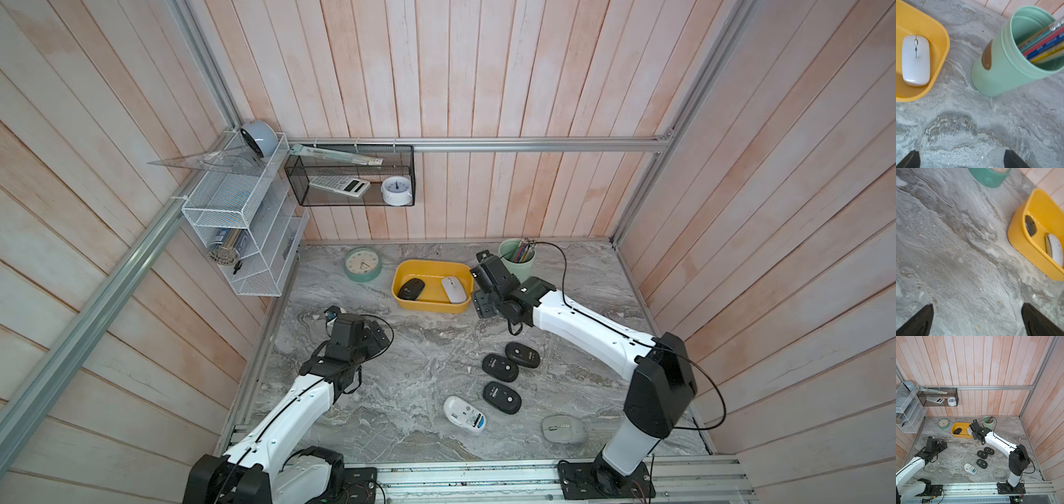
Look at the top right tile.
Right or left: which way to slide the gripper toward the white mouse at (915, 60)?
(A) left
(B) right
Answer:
A
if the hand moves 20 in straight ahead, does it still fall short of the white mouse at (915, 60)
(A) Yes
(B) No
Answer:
B
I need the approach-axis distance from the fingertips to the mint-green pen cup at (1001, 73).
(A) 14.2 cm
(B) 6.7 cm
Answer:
A
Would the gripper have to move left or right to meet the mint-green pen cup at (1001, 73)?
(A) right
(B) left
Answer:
A
